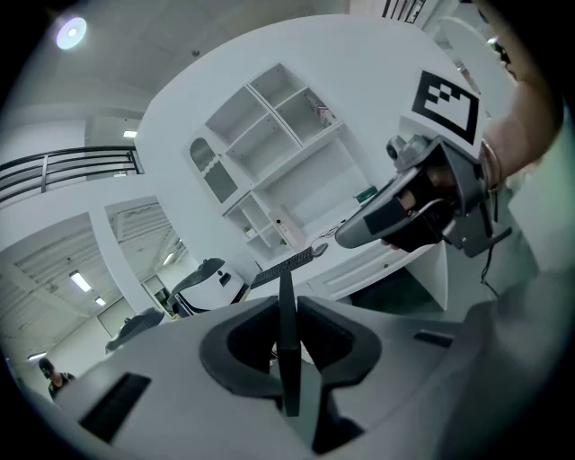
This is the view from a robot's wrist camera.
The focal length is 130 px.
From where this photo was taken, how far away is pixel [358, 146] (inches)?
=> 27.1 inches
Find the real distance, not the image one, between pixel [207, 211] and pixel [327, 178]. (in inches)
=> 49.6 inches
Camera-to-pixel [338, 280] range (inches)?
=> 20.0 inches
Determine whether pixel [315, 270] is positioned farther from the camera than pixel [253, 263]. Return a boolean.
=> false
